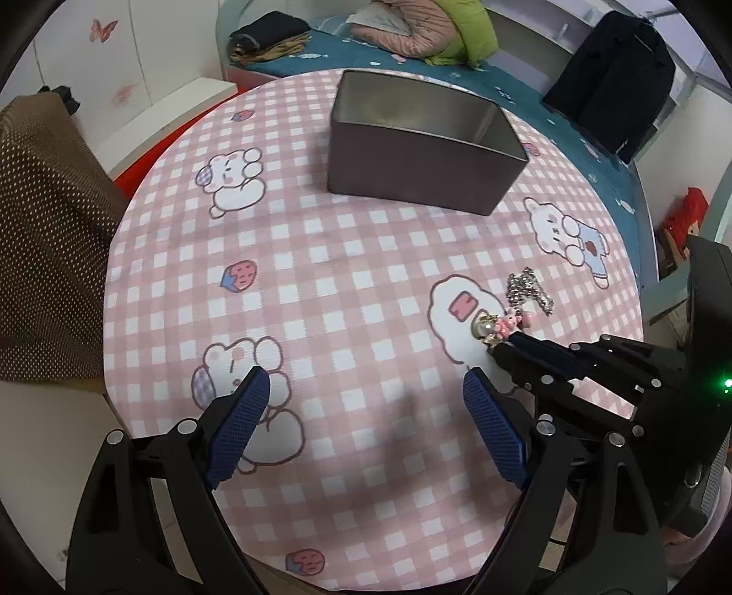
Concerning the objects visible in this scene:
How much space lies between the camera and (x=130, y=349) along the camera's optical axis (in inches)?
5.51

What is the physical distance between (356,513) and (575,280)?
0.854 ft

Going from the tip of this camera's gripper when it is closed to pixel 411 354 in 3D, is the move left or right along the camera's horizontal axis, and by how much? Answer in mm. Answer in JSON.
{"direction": "right", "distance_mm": 28}

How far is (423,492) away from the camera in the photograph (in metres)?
0.135

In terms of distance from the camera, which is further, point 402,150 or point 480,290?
point 480,290

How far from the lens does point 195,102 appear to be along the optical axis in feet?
2.355

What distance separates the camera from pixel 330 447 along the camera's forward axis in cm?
14.0

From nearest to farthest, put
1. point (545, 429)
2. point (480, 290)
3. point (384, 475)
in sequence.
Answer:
point (545, 429), point (384, 475), point (480, 290)

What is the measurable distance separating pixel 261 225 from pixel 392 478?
0.188 meters

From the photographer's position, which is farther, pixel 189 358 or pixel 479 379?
pixel 189 358

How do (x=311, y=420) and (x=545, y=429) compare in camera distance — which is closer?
(x=545, y=429)

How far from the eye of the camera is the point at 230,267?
0.570 ft

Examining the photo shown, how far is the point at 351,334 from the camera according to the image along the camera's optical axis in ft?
0.550

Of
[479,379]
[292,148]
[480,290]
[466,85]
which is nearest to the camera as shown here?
[479,379]

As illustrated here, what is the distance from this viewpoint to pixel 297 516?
120 millimetres

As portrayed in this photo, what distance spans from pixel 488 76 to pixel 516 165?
1.447 meters

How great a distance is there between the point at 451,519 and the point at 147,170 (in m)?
1.135

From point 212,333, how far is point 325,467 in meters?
0.105

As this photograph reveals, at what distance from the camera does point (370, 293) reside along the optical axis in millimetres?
180

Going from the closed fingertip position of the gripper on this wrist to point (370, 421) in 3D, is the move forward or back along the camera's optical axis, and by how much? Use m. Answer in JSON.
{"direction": "forward", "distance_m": 0.019}

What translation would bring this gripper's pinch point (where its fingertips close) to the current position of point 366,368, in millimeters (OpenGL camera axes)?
(0, -9, -30)

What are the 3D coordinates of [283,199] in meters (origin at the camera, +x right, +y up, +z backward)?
(-0.063, 0.072, -0.200)

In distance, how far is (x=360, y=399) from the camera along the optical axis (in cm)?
15.3

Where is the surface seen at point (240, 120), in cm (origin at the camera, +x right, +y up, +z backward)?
(-13.4, 18.6, -23.7)

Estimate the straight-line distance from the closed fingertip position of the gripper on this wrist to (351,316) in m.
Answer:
0.047

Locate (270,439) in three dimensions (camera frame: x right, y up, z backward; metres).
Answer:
(-0.054, -0.082, -0.137)

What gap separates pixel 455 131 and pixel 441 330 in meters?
0.200
